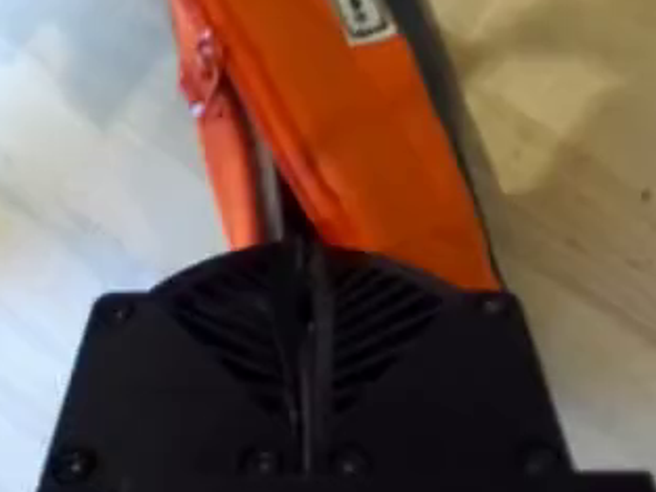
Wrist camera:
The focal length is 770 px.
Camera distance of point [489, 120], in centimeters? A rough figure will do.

28

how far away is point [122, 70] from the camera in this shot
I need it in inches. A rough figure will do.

12

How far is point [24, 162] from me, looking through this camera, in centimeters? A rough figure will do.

34

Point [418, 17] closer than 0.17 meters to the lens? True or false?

false

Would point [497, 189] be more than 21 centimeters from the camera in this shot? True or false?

true

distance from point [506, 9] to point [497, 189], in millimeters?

64

